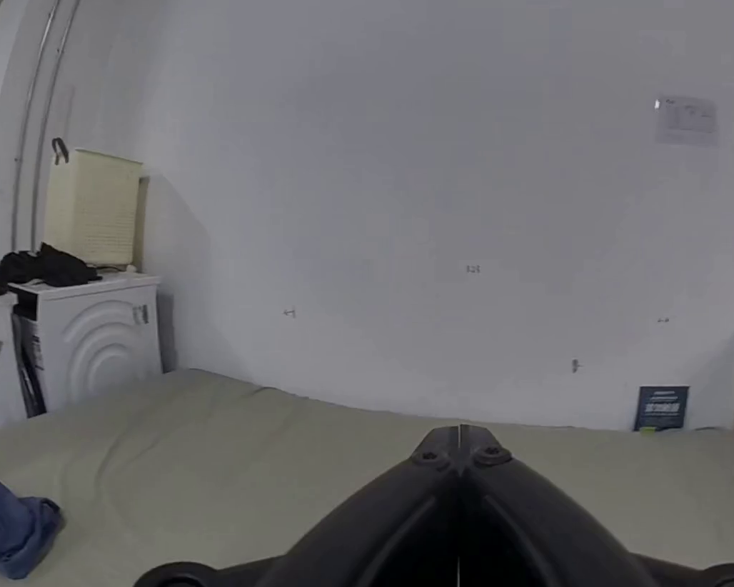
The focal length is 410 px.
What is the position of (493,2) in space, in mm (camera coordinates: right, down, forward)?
(382, -990, 1091)

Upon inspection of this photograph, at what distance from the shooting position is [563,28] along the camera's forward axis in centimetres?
101.7

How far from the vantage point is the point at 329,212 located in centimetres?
137.9

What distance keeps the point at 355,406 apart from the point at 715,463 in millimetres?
1137

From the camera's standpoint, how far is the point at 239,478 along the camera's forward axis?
850 millimetres

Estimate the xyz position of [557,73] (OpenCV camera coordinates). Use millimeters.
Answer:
(577, -696, 1047)

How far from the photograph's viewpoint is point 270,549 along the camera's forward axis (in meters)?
0.634

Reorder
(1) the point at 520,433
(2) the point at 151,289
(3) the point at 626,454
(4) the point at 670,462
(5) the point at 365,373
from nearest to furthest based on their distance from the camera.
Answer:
(4) the point at 670,462
(3) the point at 626,454
(1) the point at 520,433
(5) the point at 365,373
(2) the point at 151,289

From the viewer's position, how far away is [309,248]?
142.0cm

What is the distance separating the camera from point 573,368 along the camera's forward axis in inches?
44.42

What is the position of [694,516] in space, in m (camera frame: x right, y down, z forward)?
(0.622, 0.482, 0.553)

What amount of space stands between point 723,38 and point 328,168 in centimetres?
147.8

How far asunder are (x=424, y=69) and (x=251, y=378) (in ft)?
4.267

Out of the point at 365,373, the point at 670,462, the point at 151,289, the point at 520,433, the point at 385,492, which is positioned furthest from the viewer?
the point at 151,289

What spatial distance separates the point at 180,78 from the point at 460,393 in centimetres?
179.7

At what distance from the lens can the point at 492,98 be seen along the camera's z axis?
113.6 cm

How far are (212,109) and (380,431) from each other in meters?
1.413

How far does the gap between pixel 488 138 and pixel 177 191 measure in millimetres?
1316

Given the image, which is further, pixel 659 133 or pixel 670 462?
pixel 659 133

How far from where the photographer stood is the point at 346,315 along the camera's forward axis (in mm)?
1389

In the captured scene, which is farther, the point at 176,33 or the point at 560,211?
the point at 176,33

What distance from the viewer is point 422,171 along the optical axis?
1244 millimetres
